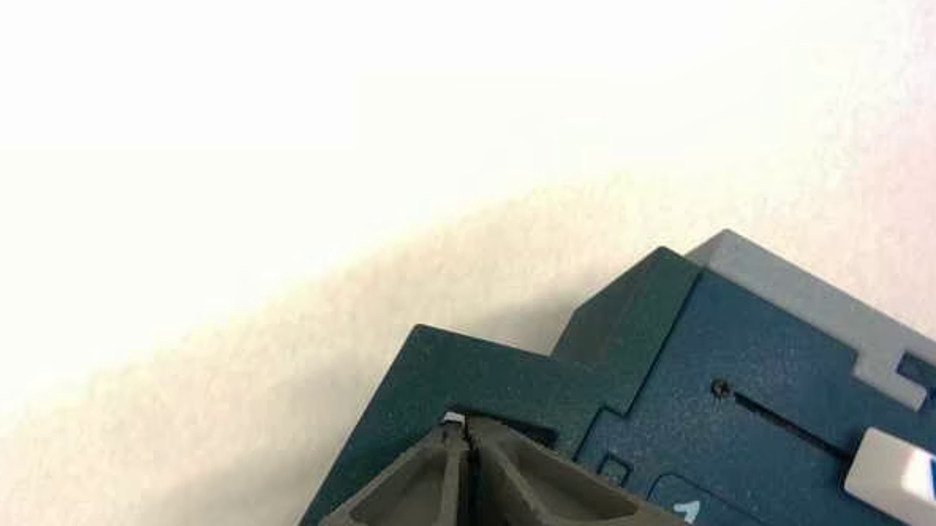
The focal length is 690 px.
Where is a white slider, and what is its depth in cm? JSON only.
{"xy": [909, 480], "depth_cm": 12.6}
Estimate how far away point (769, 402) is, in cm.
13.7
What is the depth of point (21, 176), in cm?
23.0
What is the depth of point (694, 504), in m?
0.13
